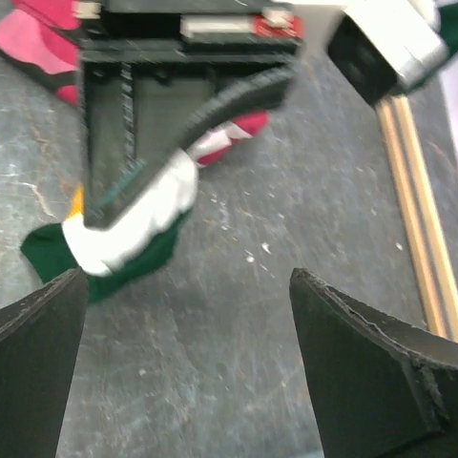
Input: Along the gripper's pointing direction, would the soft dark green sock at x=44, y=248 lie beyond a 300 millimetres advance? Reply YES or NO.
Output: NO
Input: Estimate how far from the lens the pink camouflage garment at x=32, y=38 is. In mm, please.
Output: 383
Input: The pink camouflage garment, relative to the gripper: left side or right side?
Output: left
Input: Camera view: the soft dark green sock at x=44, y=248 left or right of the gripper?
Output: left
